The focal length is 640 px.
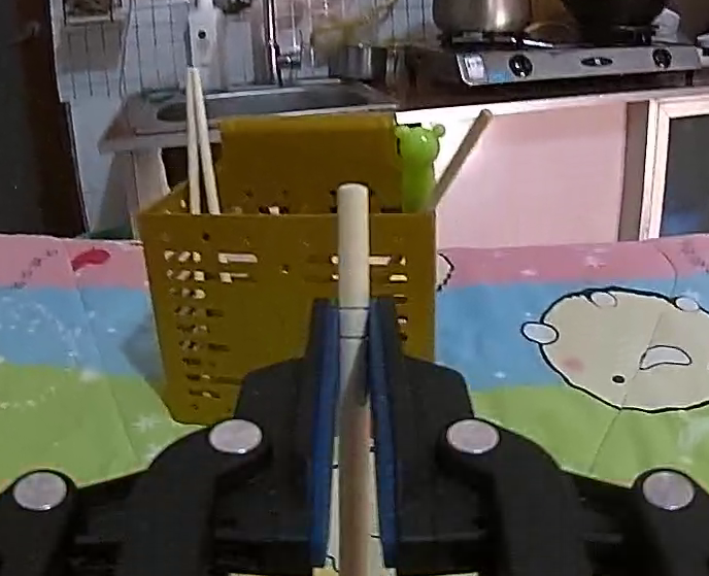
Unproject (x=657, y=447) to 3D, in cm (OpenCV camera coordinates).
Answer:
(15.7, 9.1, 30.2)

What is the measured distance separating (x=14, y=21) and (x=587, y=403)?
5.416 feet

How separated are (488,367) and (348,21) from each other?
139.7 cm

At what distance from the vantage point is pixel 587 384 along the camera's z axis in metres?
0.360

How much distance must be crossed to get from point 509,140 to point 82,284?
1029 mm

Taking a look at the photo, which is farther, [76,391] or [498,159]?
[498,159]

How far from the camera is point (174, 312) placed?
333 mm

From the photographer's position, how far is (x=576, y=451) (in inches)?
12.33

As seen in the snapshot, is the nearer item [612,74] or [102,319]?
[102,319]

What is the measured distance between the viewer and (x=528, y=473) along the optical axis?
0.253 feet

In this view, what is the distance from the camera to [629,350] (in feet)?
1.257

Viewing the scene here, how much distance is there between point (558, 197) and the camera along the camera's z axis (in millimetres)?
1415

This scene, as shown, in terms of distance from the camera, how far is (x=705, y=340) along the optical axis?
1.225 ft

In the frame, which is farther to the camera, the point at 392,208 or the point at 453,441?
the point at 392,208

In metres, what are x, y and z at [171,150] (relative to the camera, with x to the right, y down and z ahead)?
(-0.369, -0.267, 1.221)

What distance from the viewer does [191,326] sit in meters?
0.334

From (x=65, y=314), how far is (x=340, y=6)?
1.339m

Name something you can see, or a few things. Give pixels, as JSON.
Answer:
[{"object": "wooden chopstick", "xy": [352, 400]}]
